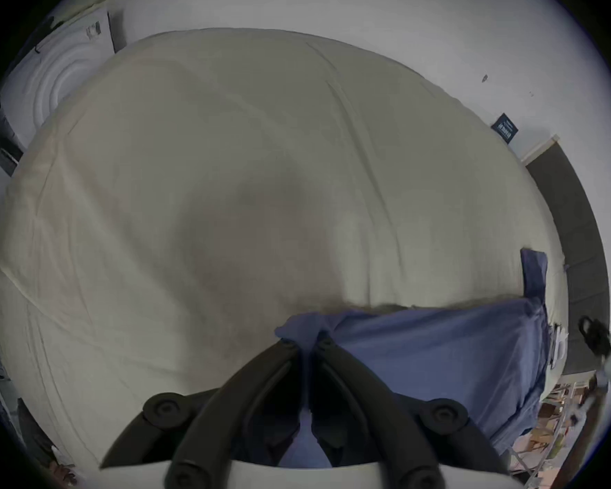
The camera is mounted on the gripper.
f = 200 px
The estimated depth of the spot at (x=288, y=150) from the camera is 0.168 m.
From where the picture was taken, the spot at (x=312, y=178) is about 0.163 m away.
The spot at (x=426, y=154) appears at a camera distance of 0.224 m.
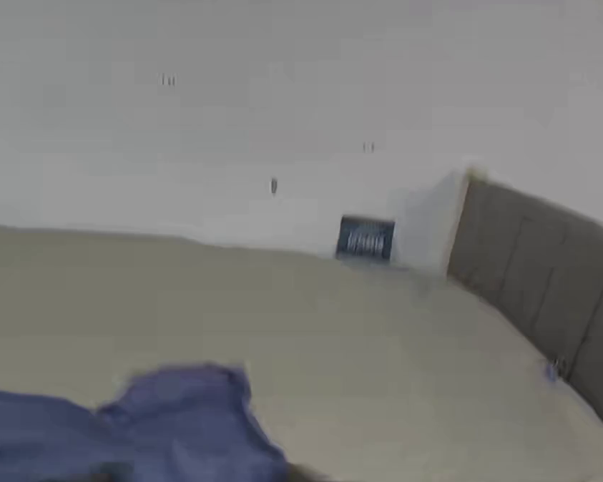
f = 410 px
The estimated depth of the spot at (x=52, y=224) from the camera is 1.143 m.
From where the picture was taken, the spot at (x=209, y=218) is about 1.216 m away.
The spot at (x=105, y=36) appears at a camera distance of 1.021 m.
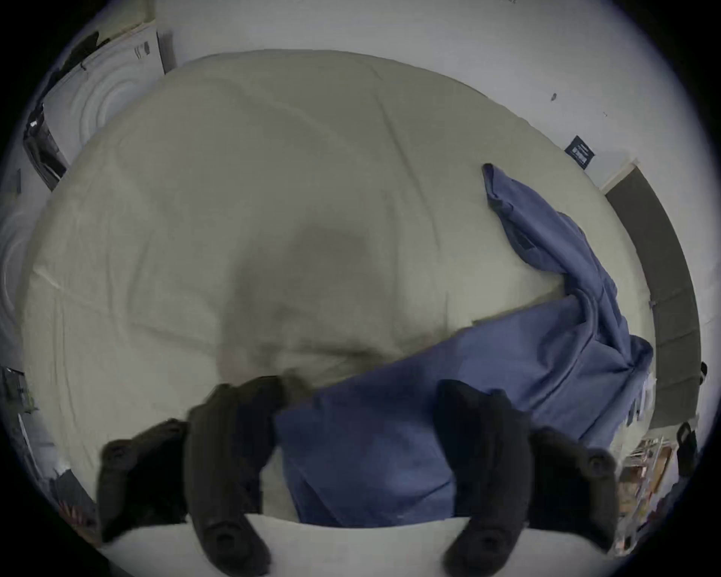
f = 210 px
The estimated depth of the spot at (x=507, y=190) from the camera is 0.173 m.
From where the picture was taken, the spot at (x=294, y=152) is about 0.148 m away.
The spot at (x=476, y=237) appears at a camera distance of 0.150 m.
